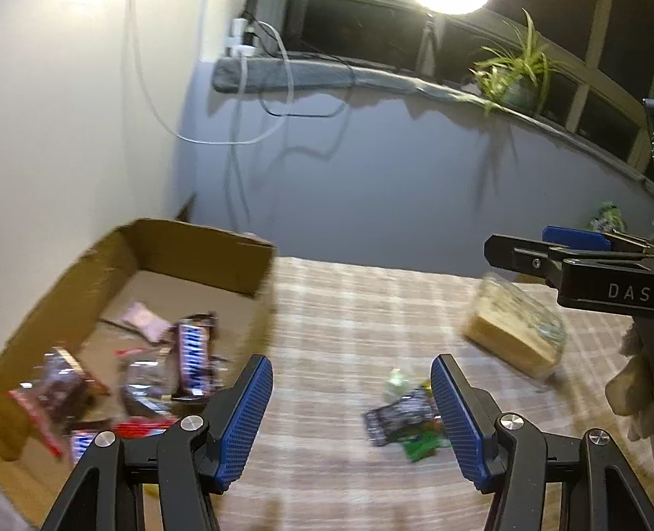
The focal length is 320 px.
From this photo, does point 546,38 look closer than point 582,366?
No

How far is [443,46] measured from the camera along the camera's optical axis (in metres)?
1.081

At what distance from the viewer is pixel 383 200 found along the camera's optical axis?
749 mm

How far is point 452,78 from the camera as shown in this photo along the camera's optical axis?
3.810 ft

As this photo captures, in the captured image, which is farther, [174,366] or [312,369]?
[312,369]

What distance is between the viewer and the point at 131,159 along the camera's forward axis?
0.410 metres

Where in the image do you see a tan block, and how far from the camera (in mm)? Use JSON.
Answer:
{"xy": [512, 332], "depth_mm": 254}

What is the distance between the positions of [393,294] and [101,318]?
0.964ft

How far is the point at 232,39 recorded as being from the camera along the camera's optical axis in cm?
64.5

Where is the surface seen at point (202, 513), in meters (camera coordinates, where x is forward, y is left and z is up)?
(0.045, 0.026, -0.049)

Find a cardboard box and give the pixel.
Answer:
(74, 290)

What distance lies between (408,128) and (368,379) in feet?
1.905

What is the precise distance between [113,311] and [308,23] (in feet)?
4.519

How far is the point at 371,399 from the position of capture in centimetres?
22.6

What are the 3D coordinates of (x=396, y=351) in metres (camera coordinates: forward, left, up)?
(0.266, -0.061, -0.075)

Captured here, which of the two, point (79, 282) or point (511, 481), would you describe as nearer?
point (511, 481)

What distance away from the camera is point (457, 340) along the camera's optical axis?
0.928ft

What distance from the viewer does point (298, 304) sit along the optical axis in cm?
29.6

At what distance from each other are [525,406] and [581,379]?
0.332 feet
